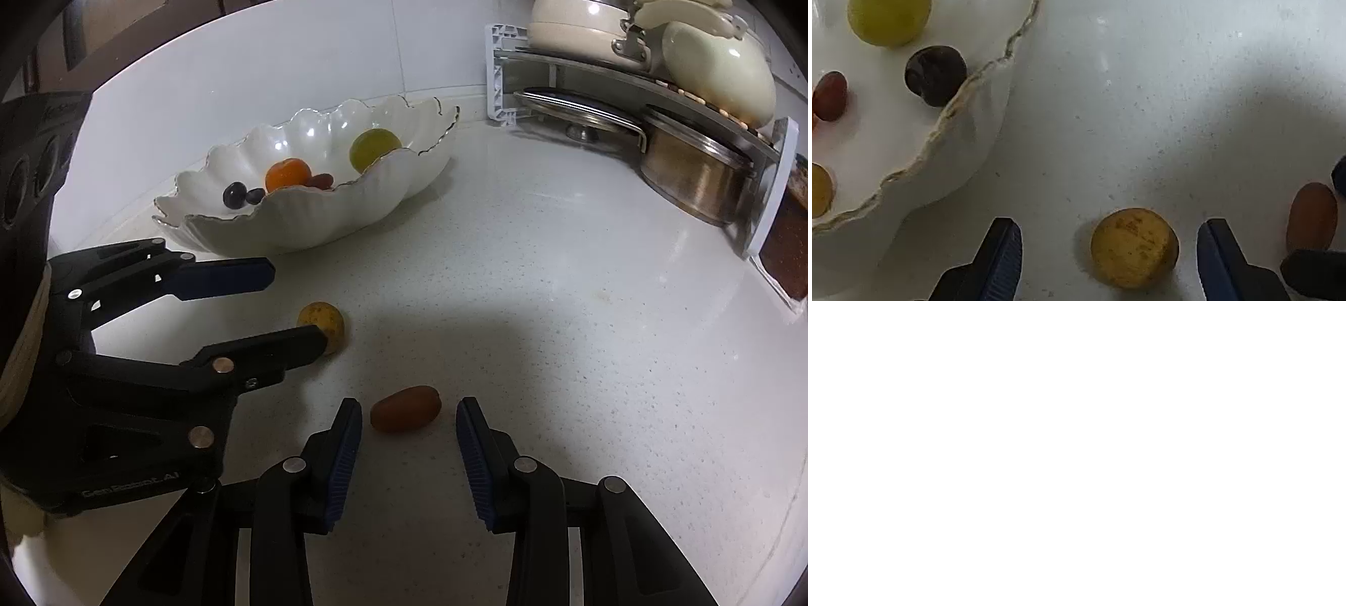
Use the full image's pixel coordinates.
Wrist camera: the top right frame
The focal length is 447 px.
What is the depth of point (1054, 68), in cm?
22.0
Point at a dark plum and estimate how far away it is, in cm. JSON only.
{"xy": [936, 74], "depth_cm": 18.5}
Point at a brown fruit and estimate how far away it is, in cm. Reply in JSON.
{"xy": [1311, 215], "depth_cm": 13.7}
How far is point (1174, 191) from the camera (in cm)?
16.5
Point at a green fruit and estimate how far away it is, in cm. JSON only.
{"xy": [889, 2], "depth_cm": 20.8}
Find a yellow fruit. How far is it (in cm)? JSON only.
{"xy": [1136, 246], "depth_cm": 12.9}
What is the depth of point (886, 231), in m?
0.119
